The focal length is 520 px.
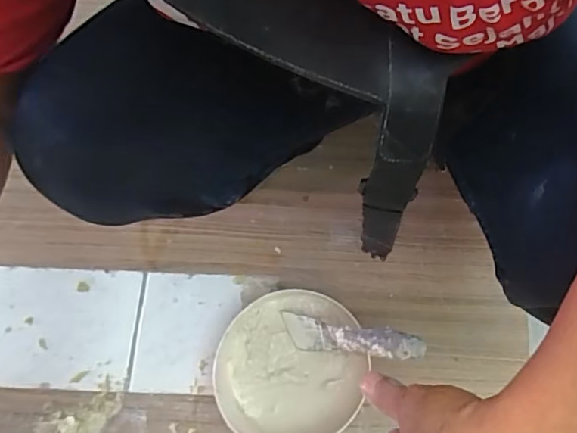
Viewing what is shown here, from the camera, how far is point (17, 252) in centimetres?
81.9

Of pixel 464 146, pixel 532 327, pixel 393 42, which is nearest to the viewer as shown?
pixel 393 42

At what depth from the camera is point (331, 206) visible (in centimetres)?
72.8

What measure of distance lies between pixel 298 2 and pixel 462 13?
0.088 m

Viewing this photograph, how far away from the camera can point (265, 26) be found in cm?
27.9

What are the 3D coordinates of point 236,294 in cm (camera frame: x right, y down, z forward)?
(-6.1, 10.3, 73.0)

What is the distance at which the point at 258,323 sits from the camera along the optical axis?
671mm

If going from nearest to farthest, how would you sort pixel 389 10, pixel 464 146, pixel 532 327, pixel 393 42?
pixel 389 10 < pixel 393 42 < pixel 464 146 < pixel 532 327

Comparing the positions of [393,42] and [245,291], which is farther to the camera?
[245,291]

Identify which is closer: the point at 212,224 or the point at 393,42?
the point at 393,42

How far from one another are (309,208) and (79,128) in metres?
0.404

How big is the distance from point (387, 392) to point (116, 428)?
1.532 ft

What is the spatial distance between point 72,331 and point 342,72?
599 mm

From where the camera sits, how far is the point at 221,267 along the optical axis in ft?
2.437

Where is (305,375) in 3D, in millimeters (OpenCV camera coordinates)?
(26, 198, 672)

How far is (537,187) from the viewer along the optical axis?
335 millimetres

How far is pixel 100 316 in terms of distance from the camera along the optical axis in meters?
0.763

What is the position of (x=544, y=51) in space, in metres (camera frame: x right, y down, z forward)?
(0.190, -0.123, 0.353)

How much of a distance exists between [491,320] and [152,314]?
1.458ft

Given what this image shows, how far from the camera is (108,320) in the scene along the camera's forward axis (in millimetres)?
758

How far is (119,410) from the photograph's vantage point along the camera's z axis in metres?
0.721

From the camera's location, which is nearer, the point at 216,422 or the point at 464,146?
the point at 464,146

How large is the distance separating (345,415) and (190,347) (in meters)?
0.220
